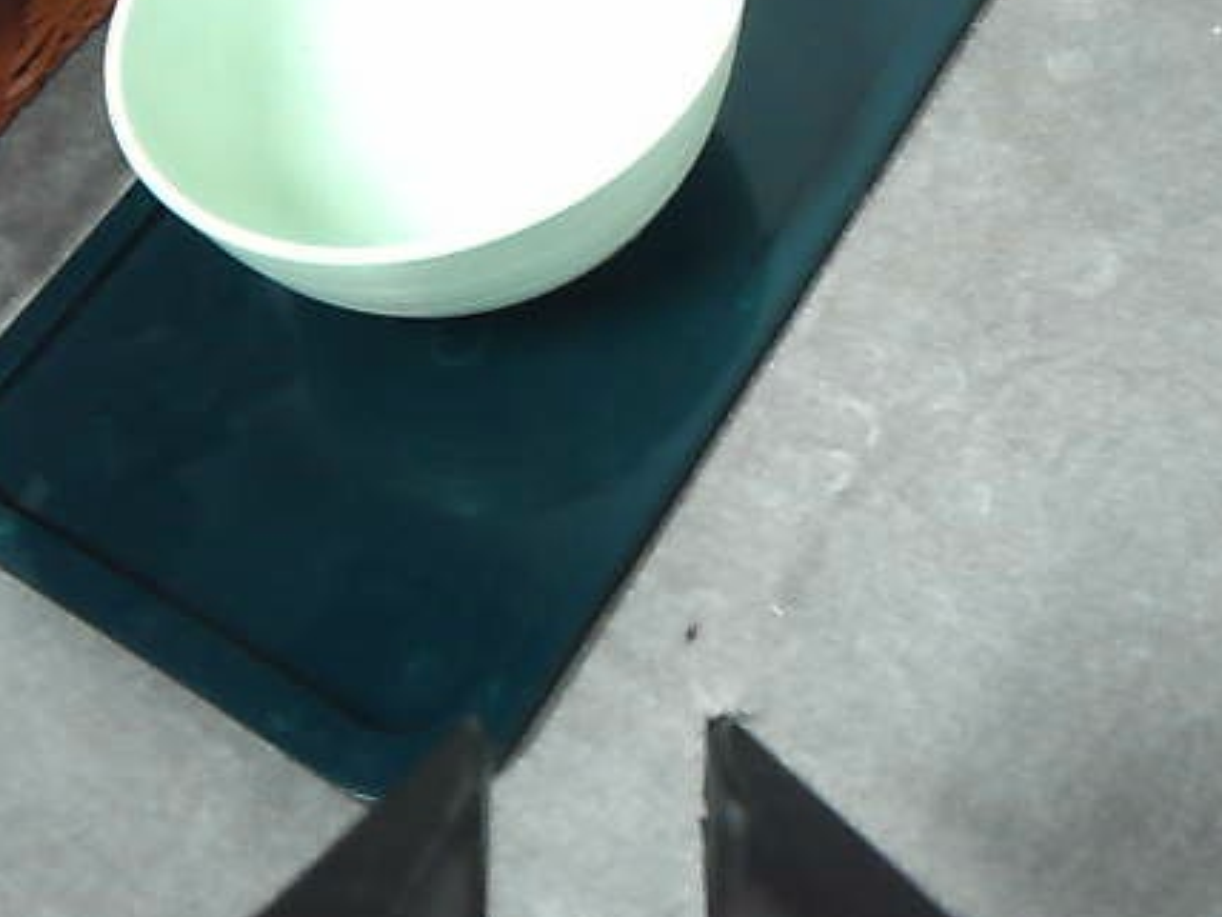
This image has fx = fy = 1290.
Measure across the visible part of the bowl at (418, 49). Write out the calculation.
Actual span ≈ 12.6 cm
Edges: (109, 44), (735, 44)
Apparent span = 735 - 109 = 626 px
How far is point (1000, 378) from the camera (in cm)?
27.0
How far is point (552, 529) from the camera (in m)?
0.267
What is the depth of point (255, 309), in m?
0.306
